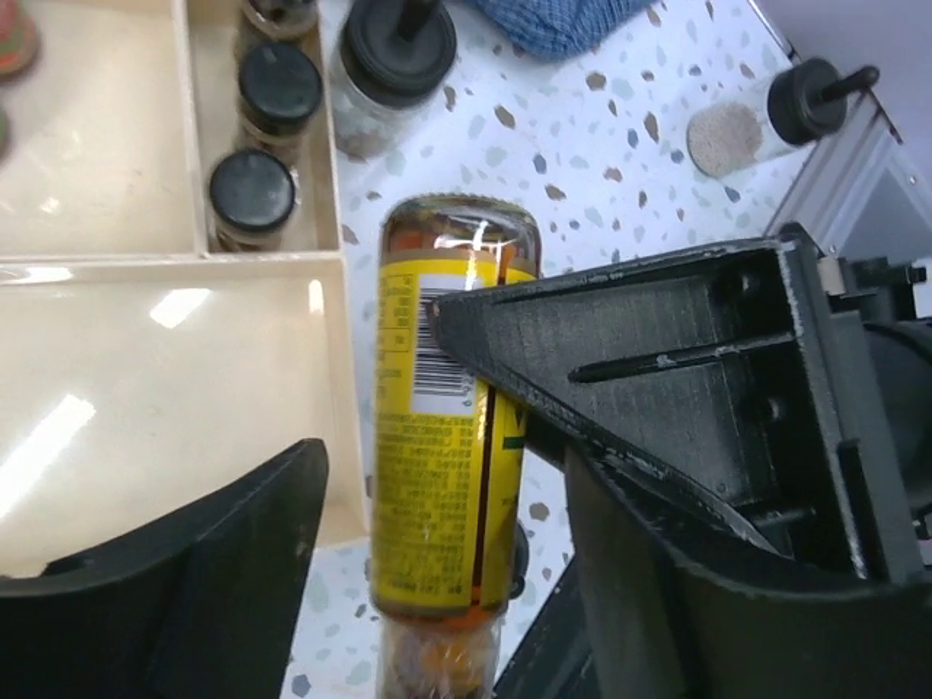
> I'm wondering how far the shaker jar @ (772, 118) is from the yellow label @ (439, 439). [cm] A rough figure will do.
45 cm.
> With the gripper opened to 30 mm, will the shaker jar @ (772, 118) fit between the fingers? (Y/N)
N.
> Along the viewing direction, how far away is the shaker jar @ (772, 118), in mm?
450 mm.
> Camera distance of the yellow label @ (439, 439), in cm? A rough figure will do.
13 cm.
